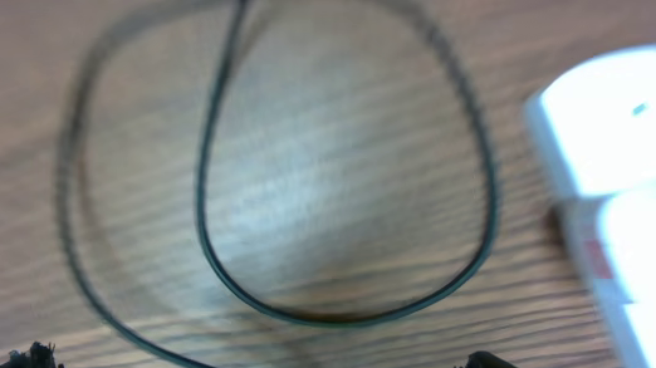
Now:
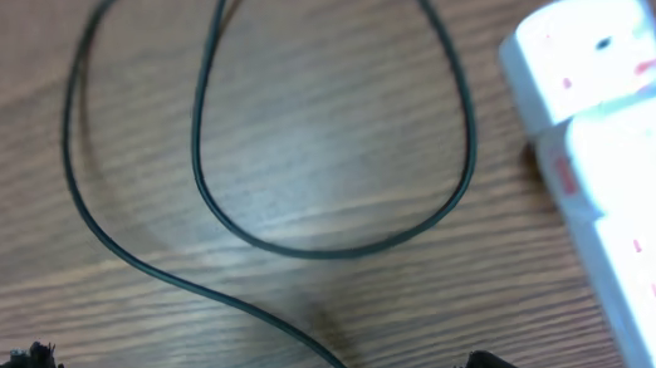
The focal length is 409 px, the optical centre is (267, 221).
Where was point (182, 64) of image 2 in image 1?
[186, 116]
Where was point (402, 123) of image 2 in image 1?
[419, 183]
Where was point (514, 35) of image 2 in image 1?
[540, 97]
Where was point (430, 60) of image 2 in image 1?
[450, 116]
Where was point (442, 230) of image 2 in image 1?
[460, 297]
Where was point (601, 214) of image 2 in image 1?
[633, 301]
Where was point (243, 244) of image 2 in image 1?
[251, 309]
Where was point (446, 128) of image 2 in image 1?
[466, 189]
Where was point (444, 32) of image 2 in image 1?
[465, 86]
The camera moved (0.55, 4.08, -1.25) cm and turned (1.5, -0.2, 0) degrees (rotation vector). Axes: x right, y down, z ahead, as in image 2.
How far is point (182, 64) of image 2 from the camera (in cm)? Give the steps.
Same point in image 1: (186, 116)
Lens distortion: small
With the camera's turn undone = (186, 116) rotated by (-1.5, 0.2, 0) degrees = (188, 127)
Disparity in y = 127 − 64 = 63 px
Pixels from centre = 127 − 221 = -94 px
Depth = (focal length × move down − pixels from centre × move ahead) / disparity = (409 × 4.08 − (-94) × (-1.25)) / 63 = (1668.72 − 117.5) / 63 = 1551.22 / 63 = 24.6 cm
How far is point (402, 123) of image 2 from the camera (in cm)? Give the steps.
Same point in image 1: (419, 183)
Lens distortion: small
With the camera's turn undone = (419, 183) rotated by (-1.5, 0.2, 0) degrees = (420, 194)
Disparity in y = 194 − 123 = 71 px
Pixels from centre = 194 − 221 = -27 px
Depth = (focal length × move down − pixels from centre × move ahead) / disparity = (409 × 4.08 − (-27) × (-1.25)) / 71 = (1668.72 − 33.75) / 71 = 1634.97 / 71 = 23.0 cm
